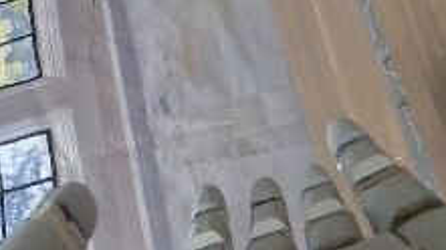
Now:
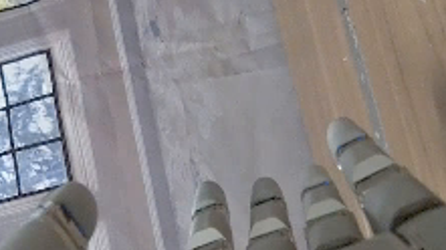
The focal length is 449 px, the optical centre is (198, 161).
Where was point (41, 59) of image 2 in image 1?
[40, 140]
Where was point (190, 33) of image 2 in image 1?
[203, 110]
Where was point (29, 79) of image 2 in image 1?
[26, 162]
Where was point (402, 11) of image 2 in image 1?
out of view
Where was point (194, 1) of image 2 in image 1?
[207, 76]
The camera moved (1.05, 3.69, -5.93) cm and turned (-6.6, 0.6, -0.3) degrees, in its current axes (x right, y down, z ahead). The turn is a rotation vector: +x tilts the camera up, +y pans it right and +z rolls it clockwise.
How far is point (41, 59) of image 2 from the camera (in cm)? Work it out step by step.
In image 1: (40, 140)
Lens distortion: small, but non-square pixels can throw off triangulation
Depth by eye ≈ 58.7 cm
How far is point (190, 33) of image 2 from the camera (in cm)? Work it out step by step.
In image 1: (203, 110)
Lens distortion: small, but non-square pixels can throw off triangulation
Depth by eye ≈ 58.0 cm
